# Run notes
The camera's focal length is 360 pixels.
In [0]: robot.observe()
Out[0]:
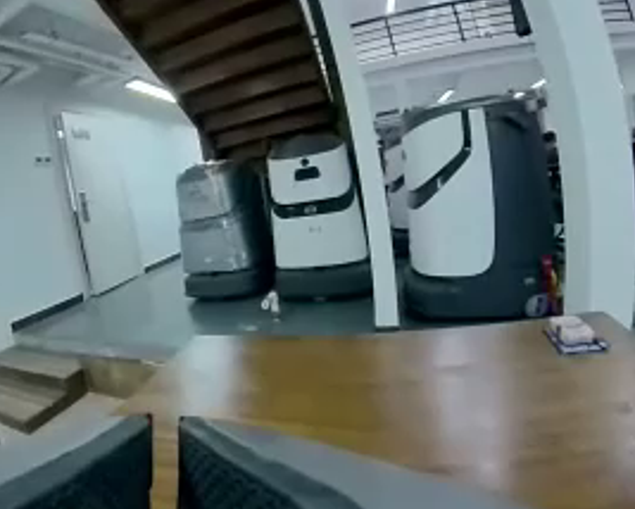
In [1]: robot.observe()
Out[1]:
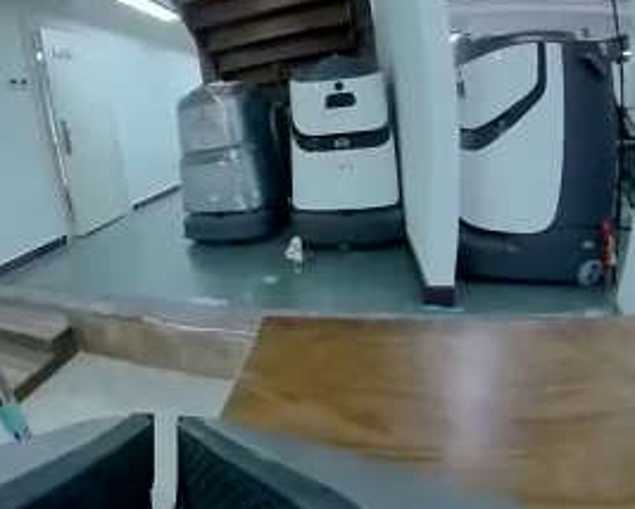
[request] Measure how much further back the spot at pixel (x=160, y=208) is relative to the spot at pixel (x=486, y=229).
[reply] 1.93 metres
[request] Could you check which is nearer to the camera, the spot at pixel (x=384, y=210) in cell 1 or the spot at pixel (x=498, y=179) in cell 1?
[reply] The spot at pixel (x=498, y=179) in cell 1
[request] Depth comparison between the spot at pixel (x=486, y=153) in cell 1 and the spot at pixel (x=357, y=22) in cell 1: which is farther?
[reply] The spot at pixel (x=357, y=22) in cell 1
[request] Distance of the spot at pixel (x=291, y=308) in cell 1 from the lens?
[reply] 1.59 metres
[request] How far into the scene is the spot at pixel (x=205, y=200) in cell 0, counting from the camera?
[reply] 2.58 metres
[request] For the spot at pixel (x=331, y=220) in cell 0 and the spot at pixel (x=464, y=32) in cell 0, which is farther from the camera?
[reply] The spot at pixel (x=464, y=32) in cell 0
